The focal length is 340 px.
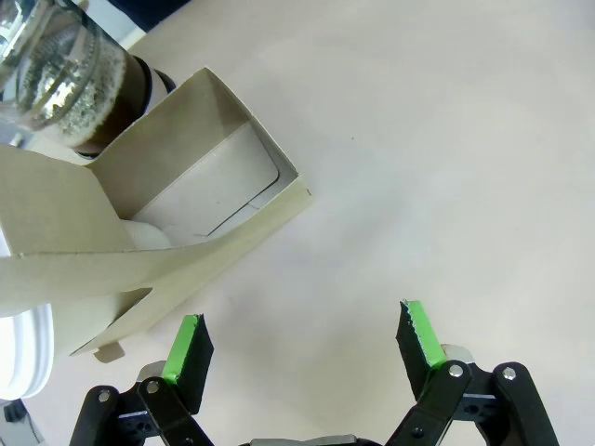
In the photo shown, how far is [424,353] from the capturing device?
0.105m

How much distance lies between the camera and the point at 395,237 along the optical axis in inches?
9.31

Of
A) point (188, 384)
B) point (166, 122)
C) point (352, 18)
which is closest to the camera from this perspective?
point (188, 384)

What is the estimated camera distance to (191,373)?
10.6cm

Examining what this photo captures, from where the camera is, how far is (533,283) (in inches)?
8.54

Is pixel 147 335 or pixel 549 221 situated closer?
pixel 549 221

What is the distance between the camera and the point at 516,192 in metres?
0.224

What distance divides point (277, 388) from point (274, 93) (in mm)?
234

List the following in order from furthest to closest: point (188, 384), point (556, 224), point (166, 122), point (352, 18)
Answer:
point (352, 18), point (556, 224), point (166, 122), point (188, 384)

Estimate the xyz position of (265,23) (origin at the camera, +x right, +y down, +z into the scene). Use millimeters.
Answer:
(-29, -184, 265)

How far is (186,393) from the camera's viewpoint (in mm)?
97

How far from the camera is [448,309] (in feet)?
0.743

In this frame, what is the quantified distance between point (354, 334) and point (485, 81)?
23.2cm

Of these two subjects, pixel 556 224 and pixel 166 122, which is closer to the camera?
pixel 166 122

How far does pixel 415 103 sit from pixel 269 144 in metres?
0.118

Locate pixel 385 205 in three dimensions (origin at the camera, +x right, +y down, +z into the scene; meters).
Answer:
(0.064, -0.016, 0.239)

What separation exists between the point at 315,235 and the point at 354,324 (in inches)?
2.81

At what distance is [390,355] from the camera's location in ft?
0.756

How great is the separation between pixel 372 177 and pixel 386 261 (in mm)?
62

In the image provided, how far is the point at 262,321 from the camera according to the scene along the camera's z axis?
0.807ft

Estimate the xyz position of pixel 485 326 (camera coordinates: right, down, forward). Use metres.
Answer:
(0.143, 0.075, 0.221)
